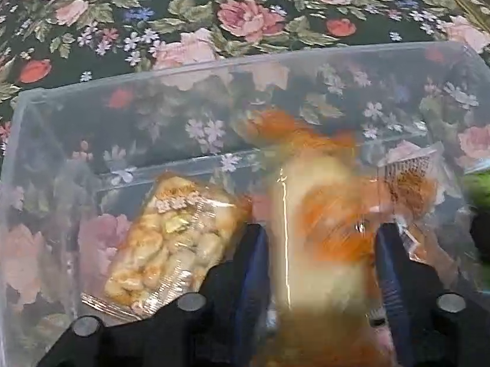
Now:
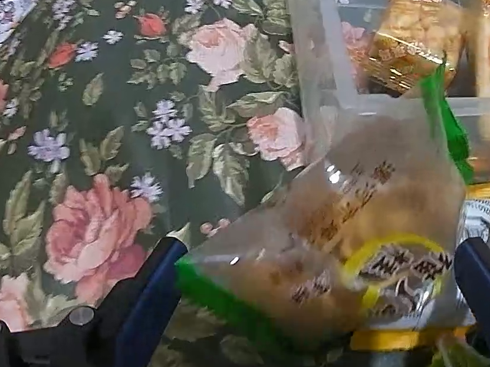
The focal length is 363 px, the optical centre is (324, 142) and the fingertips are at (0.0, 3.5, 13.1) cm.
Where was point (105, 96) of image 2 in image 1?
out of view
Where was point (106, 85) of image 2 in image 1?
out of view
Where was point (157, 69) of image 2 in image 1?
out of view
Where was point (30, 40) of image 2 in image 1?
out of view
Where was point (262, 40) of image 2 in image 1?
[47, 251]
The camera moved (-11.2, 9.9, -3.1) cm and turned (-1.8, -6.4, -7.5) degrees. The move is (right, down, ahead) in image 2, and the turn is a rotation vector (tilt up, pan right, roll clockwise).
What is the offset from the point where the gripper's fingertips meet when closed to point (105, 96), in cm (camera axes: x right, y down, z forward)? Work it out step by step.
In image 1: out of view, so can't triangulate
Estimated depth ≈ 16.7 cm
Right of the camera ≈ -11.7 cm
Down from the camera ≈ -2.5 cm
Offset = (right, down, depth) - fingertips = (-11.7, -2.5, 16.7) - (0.0, 3.5, 13.1) = (-11.7, -6.0, 3.6) cm
If I closed now, would that point be between the fingertips? no
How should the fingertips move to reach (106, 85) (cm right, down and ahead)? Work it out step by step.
In image 1: out of view, so can't triangulate
Estimated depth ≈ 17.0 cm
Right of the camera ≈ -11.8 cm
Down from the camera ≈ -3.1 cm
Offset = (right, down, depth) - fingertips = (-11.8, -3.1, 17.0) - (0.0, 3.5, 13.1) = (-11.8, -6.6, 3.9) cm
If I closed now, would that point be between the fingertips? no
